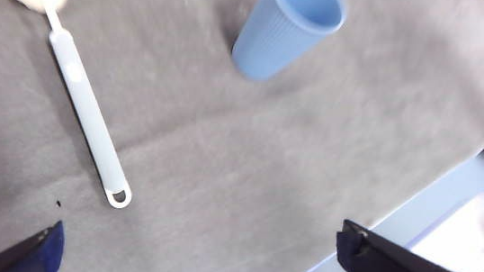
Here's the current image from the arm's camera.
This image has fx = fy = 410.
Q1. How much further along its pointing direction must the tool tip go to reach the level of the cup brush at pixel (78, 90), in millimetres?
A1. 235 mm.

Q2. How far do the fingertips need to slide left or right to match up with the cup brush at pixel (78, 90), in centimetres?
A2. 10.7 cm to the left.

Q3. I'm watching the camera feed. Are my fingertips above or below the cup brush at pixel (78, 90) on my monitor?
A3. Below.

